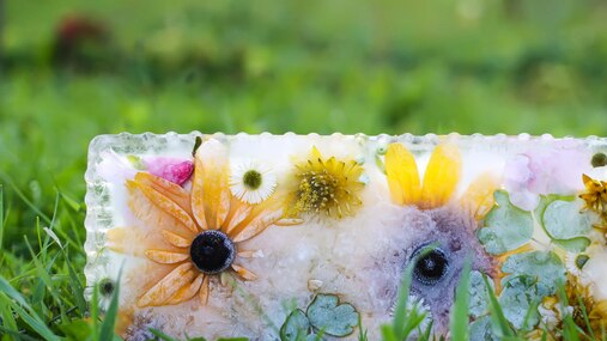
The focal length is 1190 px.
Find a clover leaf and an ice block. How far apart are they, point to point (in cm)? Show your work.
Clover leaf: pixel (528, 285), depth ~ 46.7 cm
Ice block: pixel (368, 233), depth ~ 46.7 cm
Offset across the image ~ 6.6 cm
Depth offset = 46.7 - 46.7 = 0.0 cm
Straight-line distance = sqrt(offset across the image**2 + depth offset**2) = sqrt(6.6**2 + 0.0**2) = 6.6 cm
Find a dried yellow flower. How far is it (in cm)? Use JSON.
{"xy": [327, 187], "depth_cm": 46.5}
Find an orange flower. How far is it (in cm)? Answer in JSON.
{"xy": [199, 229], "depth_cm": 46.7}
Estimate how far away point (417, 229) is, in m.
0.467
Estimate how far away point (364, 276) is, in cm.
46.6
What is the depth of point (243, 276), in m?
0.465
